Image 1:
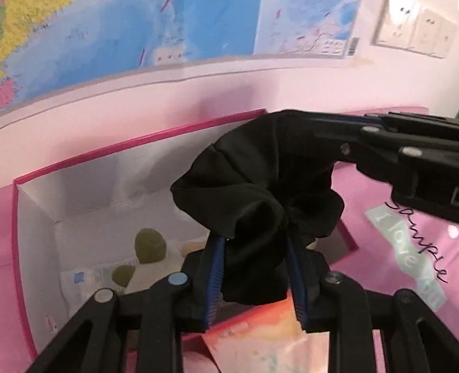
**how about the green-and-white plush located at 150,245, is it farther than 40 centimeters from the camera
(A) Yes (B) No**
(B) No

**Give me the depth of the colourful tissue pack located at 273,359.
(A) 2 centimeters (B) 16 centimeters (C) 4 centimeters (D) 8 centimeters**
(B) 16 centimeters

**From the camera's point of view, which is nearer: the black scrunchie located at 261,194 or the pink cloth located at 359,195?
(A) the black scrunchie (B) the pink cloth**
(A) the black scrunchie

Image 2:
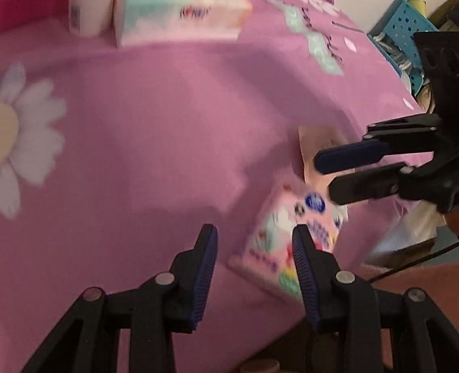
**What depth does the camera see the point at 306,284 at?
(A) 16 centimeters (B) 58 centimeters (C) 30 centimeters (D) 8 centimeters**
(D) 8 centimeters

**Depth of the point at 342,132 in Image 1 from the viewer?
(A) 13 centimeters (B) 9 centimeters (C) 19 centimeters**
(B) 9 centimeters

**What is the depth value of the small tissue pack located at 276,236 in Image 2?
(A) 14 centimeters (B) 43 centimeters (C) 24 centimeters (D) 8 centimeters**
(A) 14 centimeters

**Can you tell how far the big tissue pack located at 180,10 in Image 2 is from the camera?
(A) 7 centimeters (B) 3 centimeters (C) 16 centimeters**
(C) 16 centimeters

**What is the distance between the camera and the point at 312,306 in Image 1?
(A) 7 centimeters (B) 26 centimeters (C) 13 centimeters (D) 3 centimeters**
(A) 7 centimeters

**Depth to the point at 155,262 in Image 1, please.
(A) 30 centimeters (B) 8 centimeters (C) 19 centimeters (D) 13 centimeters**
(C) 19 centimeters

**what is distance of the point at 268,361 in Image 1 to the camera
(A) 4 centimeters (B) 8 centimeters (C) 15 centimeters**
(C) 15 centimeters

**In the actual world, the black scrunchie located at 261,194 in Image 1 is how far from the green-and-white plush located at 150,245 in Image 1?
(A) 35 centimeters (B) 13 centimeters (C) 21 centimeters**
(B) 13 centimeters

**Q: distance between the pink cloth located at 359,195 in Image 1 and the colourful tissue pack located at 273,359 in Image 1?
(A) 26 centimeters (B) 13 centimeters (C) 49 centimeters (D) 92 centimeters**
(A) 26 centimeters

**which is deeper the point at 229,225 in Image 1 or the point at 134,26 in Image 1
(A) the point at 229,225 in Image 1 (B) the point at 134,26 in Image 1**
(B) the point at 134,26 in Image 1

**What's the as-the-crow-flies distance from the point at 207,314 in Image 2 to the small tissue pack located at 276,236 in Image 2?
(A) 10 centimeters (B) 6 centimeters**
(B) 6 centimeters

